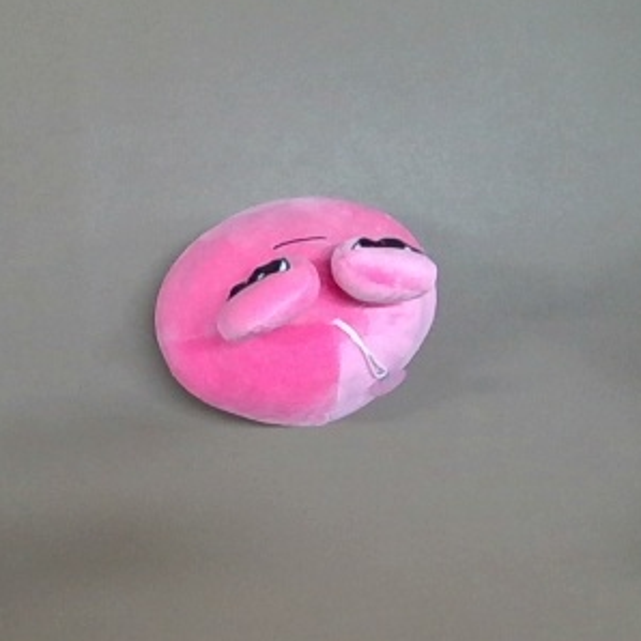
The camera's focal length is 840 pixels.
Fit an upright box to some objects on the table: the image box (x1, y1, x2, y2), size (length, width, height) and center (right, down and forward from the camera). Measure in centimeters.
1. pink plush toy: [155, 198, 437, 426]; [17.3, 14.6, 16.4]; [-2.4, -0.6, 56.5] cm

